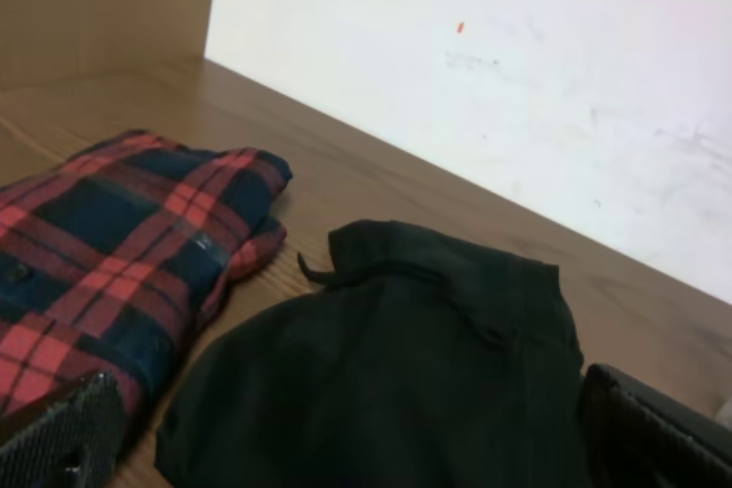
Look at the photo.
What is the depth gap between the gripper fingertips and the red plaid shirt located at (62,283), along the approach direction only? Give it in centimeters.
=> Roughly 12.9 cm.
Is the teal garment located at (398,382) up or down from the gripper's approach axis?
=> To aim directly at the teal garment located at (398,382), the end effector must shift, in its own frame, down.
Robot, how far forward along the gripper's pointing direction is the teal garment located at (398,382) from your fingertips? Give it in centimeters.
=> Roughly 11.8 cm ahead of the tips.
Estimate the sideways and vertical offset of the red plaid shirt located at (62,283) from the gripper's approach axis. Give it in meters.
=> Move the gripper 0.138 m left and 0.059 m down.
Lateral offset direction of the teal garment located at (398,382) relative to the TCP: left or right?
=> Easy: right.
